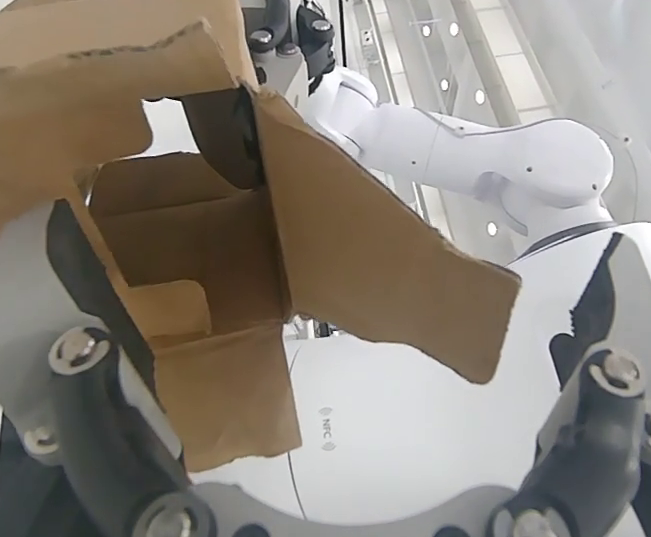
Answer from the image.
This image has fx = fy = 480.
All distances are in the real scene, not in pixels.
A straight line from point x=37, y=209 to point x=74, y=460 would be 2.3 in long.
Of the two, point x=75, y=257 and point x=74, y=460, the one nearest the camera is point x=74, y=460.
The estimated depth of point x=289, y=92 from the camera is 6.8 in.
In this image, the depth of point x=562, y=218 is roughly 20.0 in.
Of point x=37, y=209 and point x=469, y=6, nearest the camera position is point x=37, y=209.
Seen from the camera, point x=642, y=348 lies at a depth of 3.5 in.
